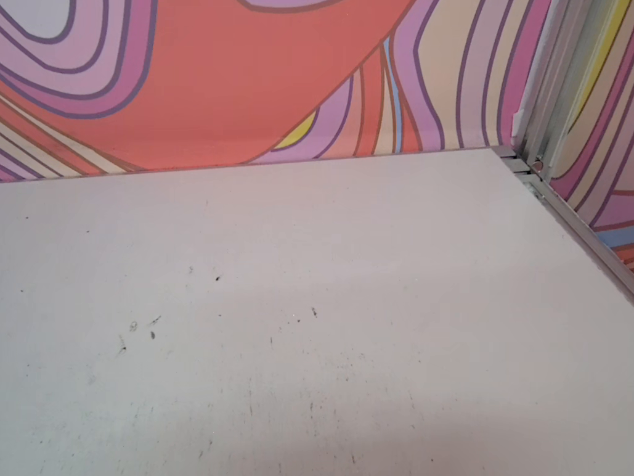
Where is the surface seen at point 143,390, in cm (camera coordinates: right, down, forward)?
(-8.8, 7.4, 21.0)

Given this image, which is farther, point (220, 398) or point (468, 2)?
point (468, 2)

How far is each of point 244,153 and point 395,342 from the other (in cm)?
27.3

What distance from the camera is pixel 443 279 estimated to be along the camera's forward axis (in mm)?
275

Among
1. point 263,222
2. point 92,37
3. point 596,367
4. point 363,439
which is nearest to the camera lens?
point 363,439

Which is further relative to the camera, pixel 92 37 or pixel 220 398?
pixel 92 37

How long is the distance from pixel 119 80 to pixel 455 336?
0.356 m

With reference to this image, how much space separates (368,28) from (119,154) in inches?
10.45

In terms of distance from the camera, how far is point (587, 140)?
0.364 m

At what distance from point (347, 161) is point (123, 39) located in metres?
0.216

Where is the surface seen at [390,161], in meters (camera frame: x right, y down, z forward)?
(0.070, -0.065, 0.394)

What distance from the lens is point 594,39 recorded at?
353 mm

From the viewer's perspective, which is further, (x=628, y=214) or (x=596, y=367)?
(x=628, y=214)

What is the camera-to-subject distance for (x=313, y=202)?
34.2 cm

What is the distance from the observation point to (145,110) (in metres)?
0.411

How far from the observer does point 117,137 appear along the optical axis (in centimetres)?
42.0

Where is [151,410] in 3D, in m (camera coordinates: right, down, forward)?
(-0.081, 0.080, 0.201)

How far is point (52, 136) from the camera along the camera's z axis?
412mm

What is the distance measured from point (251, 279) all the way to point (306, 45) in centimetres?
23.2

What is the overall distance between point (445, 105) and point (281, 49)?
17.8 centimetres

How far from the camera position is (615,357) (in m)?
0.225

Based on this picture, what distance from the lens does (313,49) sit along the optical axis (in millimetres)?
404

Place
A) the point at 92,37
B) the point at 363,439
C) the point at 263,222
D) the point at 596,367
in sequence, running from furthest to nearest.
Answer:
the point at 92,37 → the point at 263,222 → the point at 596,367 → the point at 363,439
